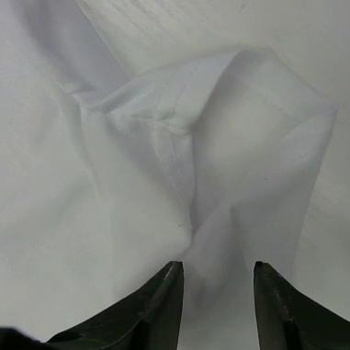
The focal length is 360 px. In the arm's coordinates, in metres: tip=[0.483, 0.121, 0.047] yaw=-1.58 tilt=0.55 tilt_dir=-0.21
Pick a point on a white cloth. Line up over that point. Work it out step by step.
White cloth: pixel (203, 138)
Going straight down, the gripper lands at: (209, 237)
Error right in the image ≈ -0.001 m
Error up in the image ≈ 0.050 m
Image right, in the arm's axes = (cos(yaw), sin(yaw)) = (cos(-1.58), sin(-1.58)) = (-0.009, -1.000)
Image up, in the arm's axes = (-sin(yaw), cos(yaw)) = (1.000, -0.009)
Move = error right * image right + error up * image up = -0.001 * (-0.009, -1.000) + 0.050 * (1.000, -0.009) = (0.050, 0.001) m
New position = tip + move = (0.483, 0.121) + (0.050, 0.001) = (0.533, 0.122) m
Length of the move = sqrt(0.050^2 + 0.001^2) = 0.050 m
Lined up already (within 0.02 m)? 0.050 >= 0.02, so no
